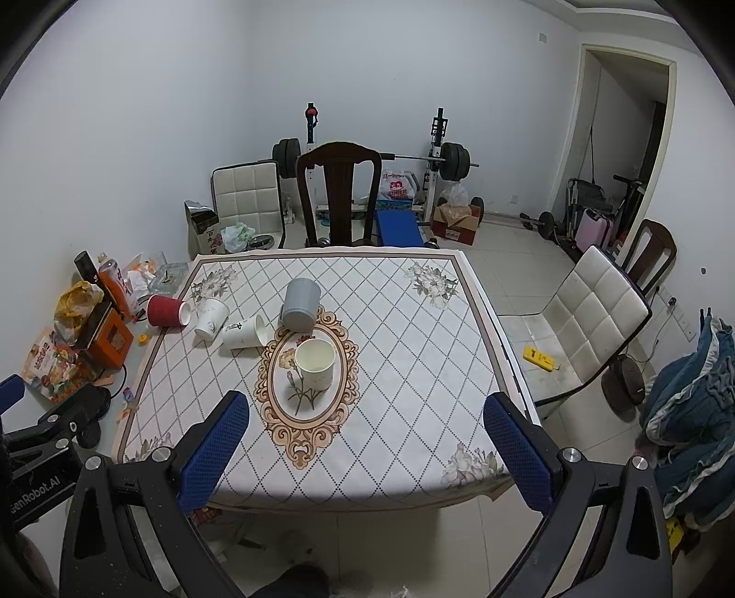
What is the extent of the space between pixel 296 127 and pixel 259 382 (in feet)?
7.122

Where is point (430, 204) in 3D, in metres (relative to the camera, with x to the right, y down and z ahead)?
(0.568, -0.950, 2.313)

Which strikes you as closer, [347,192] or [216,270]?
[216,270]

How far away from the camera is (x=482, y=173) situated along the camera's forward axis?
7.651 feet

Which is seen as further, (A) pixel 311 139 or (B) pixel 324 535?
(A) pixel 311 139

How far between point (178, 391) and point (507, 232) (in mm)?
2980

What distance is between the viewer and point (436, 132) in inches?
73.89

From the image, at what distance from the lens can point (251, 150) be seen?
6.070 feet

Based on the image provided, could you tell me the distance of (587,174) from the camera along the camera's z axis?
2179 millimetres

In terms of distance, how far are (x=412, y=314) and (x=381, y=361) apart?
164 millimetres

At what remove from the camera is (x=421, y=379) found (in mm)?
573

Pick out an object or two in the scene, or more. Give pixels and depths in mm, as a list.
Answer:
- barbell rack (437,136): 1897 mm
- dark wooden chair (340,197): 1362 mm
- diamond-patterned cloth (413,359): 609 mm
- cream paper cup (315,363): 497 mm
- white printed cup (243,331): 572 mm
- red ribbed cup (168,312): 601 mm

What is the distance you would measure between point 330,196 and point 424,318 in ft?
3.135

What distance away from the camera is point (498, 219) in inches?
106.04

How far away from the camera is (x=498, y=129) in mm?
1986

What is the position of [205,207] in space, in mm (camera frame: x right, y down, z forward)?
(-808, -530, 1200)

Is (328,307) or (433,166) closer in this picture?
(328,307)

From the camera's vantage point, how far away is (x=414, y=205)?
2376 millimetres
